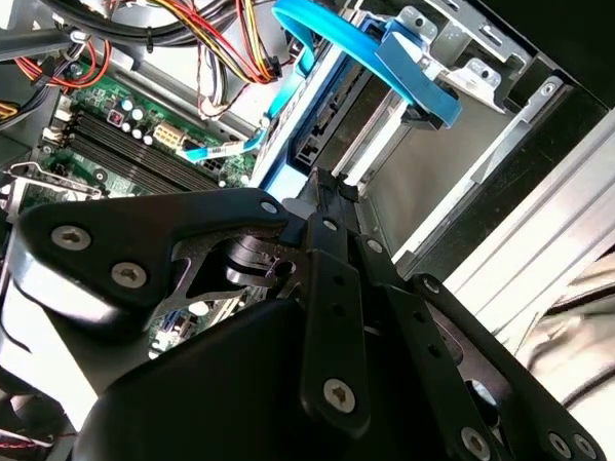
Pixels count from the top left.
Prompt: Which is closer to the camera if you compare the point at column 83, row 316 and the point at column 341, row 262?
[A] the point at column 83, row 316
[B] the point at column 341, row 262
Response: A

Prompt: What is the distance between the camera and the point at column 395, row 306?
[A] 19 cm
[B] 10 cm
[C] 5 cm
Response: B

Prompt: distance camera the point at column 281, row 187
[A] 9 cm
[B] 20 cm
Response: B

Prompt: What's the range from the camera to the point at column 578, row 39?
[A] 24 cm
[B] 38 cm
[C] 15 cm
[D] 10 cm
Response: C

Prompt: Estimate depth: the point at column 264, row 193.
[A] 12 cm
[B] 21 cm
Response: A

